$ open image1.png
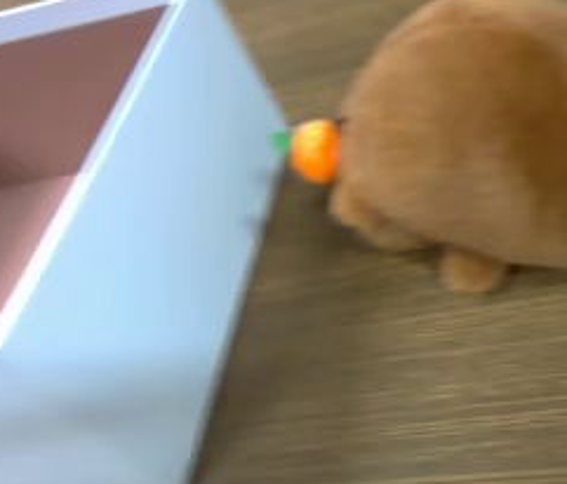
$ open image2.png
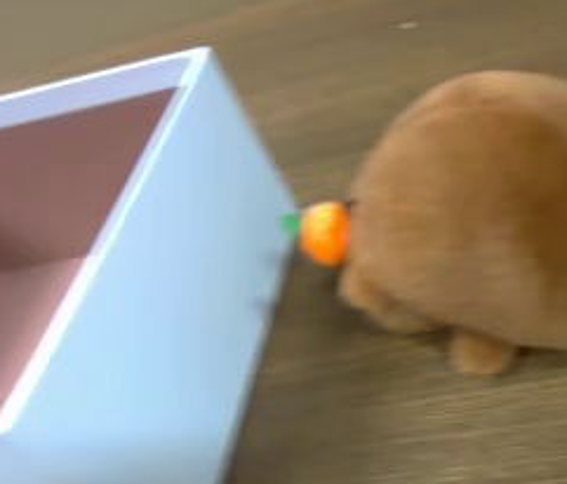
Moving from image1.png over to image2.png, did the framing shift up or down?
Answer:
Up
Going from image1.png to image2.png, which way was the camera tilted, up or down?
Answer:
Up
